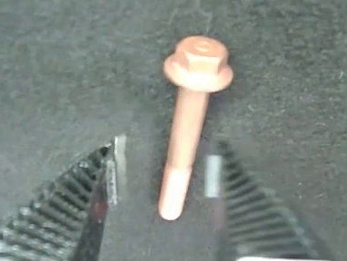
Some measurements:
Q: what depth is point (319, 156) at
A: Somewhere near 147 millimetres.
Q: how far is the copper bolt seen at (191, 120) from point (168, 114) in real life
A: approx 13 millimetres
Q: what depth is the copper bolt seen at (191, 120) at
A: About 126 millimetres from the camera.
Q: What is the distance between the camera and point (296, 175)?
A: Maybe 152 millimetres.
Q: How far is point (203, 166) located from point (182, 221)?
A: 27 millimetres
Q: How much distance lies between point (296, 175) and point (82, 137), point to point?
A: Around 77 millimetres.
